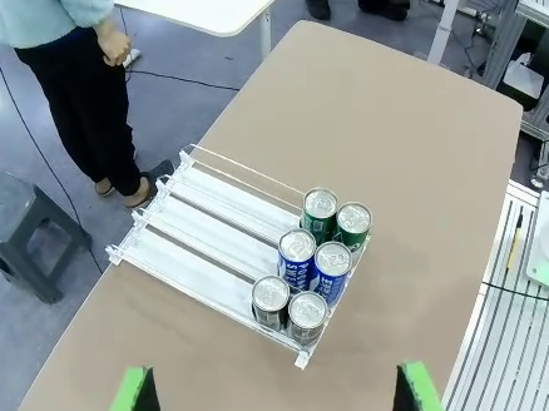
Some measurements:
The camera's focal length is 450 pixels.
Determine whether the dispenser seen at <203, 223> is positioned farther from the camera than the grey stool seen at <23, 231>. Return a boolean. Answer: false
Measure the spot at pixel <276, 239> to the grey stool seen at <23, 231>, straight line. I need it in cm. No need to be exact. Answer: 104 centimetres
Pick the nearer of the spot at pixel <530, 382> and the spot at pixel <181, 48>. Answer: the spot at pixel <530, 382>
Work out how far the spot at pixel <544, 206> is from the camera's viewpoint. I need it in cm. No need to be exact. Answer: 95 centimetres
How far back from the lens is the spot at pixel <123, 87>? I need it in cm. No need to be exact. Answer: 134 centimetres
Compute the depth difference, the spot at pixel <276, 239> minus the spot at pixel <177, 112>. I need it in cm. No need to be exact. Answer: -139 centimetres
